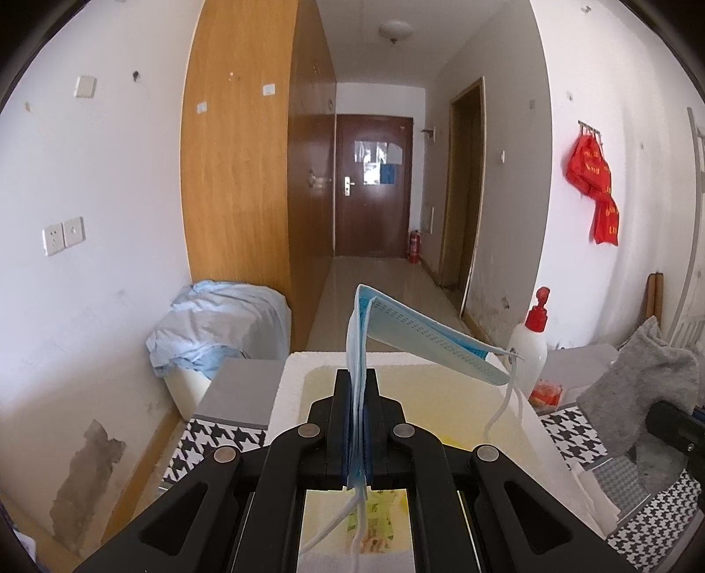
[INFO] camera range gap pixel (393, 174) over pixel (324, 307): 38 in
[INFO] pixel (171, 199) depth (from camera): 40 in
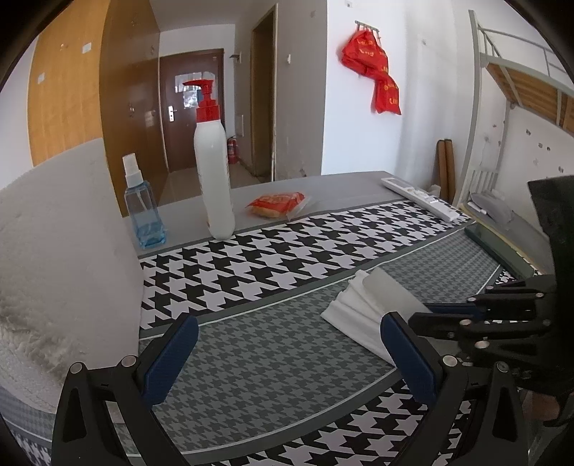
[INFO] camera range gap pixel (254, 160) over pixel (126, 110): 61 in
[INFO] pixel (419, 322) depth (from camera): 5 in
